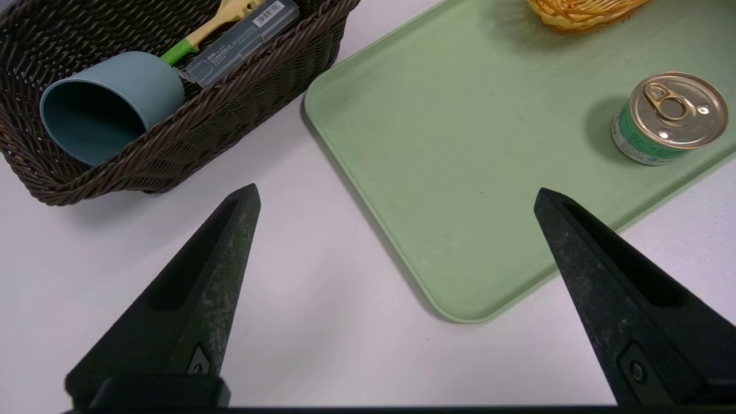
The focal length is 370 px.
As the crow flies, pixel (62,276) to the white table at (299,322) is 9.6 inches.
The straight-line distance between pixel (432,354) and pixel (29,44) is 17.0 inches.
The distance from the camera to the white table at (299,322) comes out to 12.1 inches.
